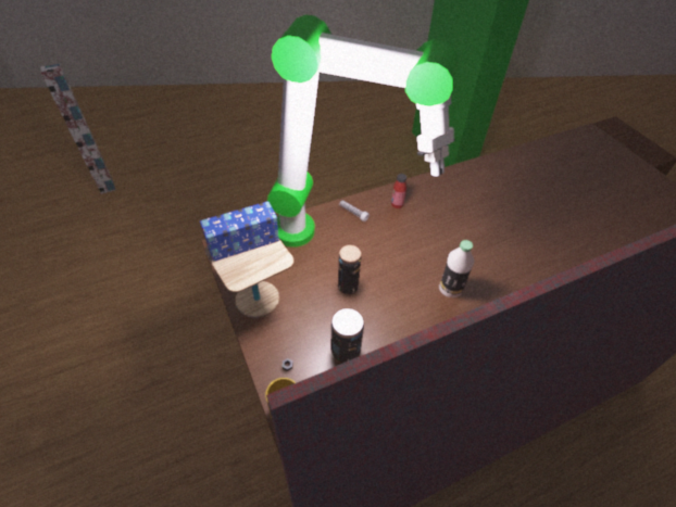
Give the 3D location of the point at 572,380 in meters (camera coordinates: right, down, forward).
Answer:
(0.665, 0.361, 1.297)

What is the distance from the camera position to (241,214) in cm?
111.3

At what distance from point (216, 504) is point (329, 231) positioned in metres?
1.14

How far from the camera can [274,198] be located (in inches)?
50.98

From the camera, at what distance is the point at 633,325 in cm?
111.4

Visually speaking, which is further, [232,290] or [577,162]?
[577,162]

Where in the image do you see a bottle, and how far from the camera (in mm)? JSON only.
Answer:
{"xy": [457, 270], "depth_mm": 1227}

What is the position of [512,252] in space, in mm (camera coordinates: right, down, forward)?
(547, -3, 1435)

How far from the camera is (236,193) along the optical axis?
2856mm

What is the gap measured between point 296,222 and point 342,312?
38.2 centimetres

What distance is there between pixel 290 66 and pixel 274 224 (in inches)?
14.24

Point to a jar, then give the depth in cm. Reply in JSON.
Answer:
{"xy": [349, 269], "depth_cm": 122.3}

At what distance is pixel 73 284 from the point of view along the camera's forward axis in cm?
237.7

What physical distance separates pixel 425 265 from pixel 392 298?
0.16 m

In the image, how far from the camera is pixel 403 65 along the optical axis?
3.227ft

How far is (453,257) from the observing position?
122.1 cm

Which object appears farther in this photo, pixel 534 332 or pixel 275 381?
pixel 275 381

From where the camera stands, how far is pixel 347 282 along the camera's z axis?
4.157 ft

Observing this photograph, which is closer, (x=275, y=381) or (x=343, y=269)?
(x=275, y=381)
